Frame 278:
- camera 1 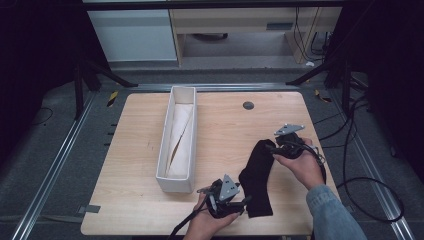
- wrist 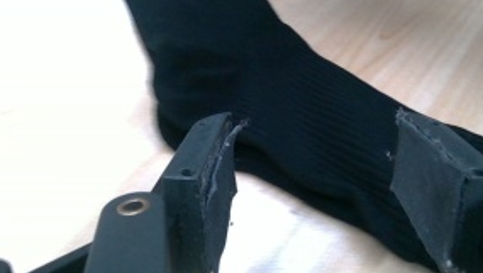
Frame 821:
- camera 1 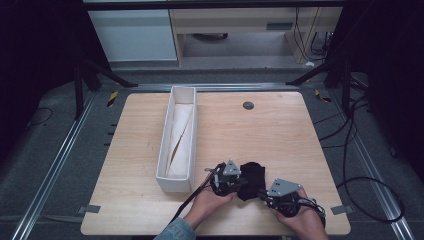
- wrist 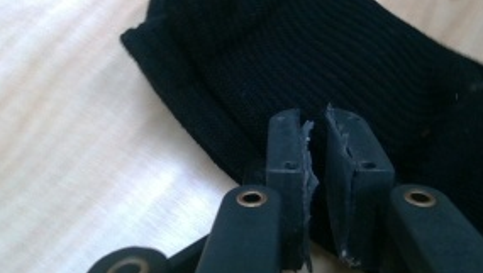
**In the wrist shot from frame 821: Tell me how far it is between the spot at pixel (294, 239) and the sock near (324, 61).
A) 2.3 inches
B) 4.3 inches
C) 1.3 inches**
A) 2.3 inches

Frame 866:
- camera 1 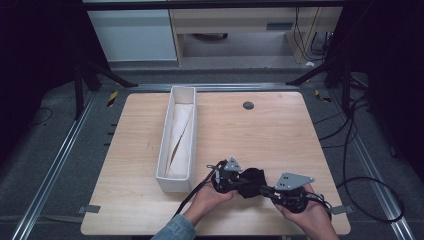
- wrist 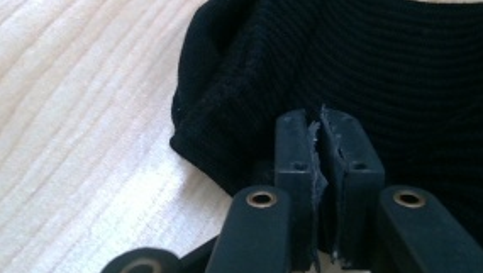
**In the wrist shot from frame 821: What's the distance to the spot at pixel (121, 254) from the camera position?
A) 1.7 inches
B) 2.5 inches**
B) 2.5 inches

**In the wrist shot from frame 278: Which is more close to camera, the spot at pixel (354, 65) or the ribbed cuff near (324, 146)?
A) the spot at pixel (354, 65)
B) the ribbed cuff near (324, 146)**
B) the ribbed cuff near (324, 146)

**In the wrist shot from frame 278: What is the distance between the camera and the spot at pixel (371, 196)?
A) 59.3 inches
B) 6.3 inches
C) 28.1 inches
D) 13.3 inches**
B) 6.3 inches

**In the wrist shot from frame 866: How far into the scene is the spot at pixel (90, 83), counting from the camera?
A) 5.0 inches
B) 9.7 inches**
A) 5.0 inches

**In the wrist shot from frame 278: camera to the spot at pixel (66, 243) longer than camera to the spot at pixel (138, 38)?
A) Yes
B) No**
B) No

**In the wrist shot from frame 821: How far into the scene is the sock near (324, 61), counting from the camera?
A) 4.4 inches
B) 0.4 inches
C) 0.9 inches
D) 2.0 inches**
A) 4.4 inches

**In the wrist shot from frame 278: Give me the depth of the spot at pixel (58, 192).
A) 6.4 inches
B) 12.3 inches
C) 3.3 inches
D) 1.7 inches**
A) 6.4 inches

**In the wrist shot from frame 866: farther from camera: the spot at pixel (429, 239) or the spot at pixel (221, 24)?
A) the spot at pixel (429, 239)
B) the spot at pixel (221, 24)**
B) the spot at pixel (221, 24)

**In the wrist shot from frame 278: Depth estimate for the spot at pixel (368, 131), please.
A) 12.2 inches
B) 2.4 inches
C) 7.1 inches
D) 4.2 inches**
C) 7.1 inches

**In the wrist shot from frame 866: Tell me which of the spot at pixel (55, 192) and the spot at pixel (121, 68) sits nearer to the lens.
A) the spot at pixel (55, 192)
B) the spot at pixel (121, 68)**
A) the spot at pixel (55, 192)

